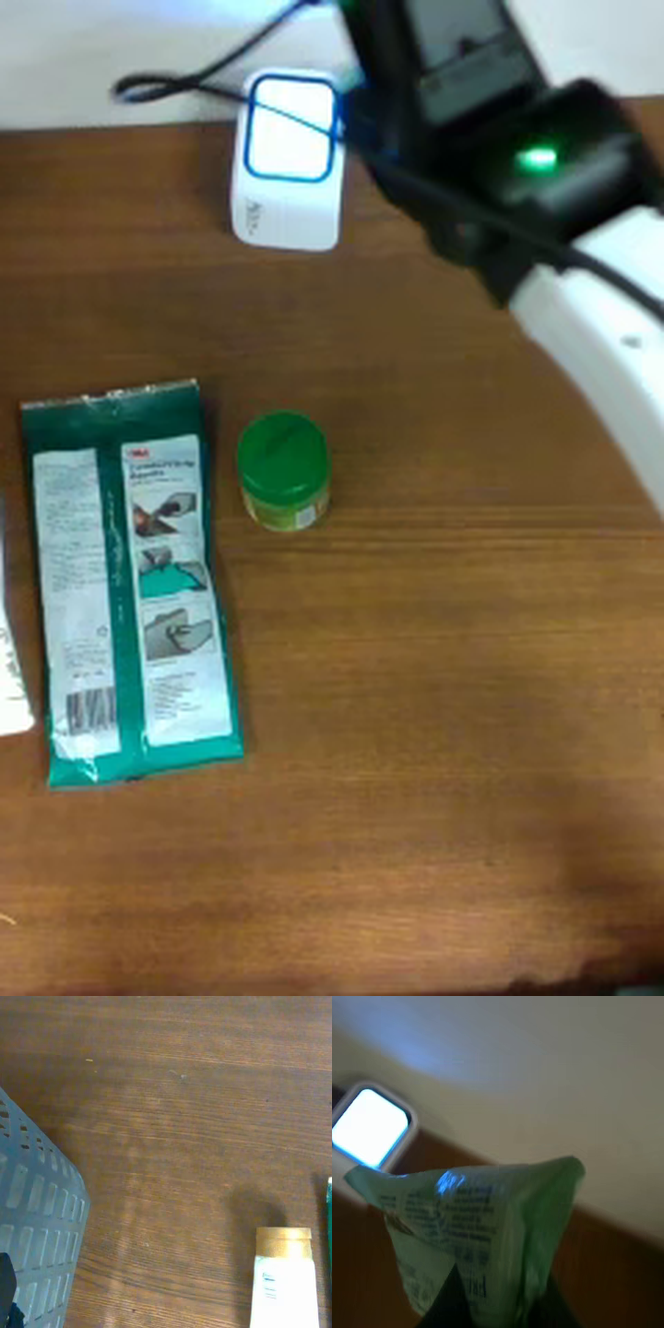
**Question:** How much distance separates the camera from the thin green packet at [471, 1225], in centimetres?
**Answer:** 7.5

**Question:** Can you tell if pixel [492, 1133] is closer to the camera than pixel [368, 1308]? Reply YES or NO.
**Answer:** NO

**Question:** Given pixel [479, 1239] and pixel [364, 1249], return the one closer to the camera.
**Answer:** pixel [479, 1239]

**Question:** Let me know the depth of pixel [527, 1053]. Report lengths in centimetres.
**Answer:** 31.6

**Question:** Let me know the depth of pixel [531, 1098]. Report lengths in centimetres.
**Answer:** 36.8

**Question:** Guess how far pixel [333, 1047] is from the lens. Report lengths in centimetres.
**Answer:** 37.4

